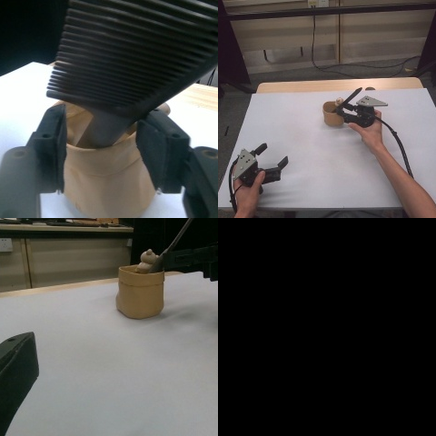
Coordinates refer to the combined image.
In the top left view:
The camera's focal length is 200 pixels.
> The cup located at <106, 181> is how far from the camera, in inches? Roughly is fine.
5 in, roughly.
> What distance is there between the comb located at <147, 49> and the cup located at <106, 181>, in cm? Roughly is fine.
Close to 9 cm.
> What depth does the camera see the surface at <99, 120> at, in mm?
85 mm, roughly.
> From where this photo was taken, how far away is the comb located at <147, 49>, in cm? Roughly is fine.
Around 6 cm.
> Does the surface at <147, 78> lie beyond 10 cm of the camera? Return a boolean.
false
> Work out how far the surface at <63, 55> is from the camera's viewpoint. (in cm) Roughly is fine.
It's about 7 cm away.
